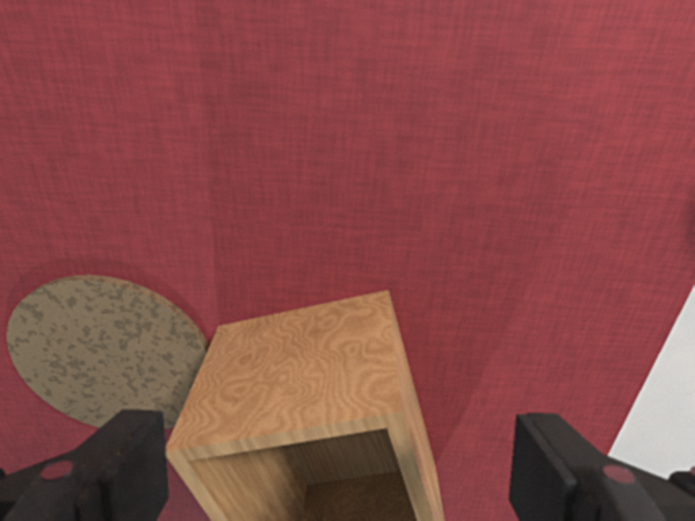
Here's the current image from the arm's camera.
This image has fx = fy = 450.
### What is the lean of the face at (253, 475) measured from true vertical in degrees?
0 degrees.

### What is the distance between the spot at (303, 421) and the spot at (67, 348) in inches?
5.0 inches.

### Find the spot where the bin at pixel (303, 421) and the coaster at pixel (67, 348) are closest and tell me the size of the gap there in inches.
0.3 inches.

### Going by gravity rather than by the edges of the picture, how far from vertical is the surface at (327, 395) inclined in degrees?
0 degrees.

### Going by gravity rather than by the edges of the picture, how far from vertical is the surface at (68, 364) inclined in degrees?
90 degrees.

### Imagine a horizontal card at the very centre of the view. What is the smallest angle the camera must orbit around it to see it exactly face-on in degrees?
29 degrees.

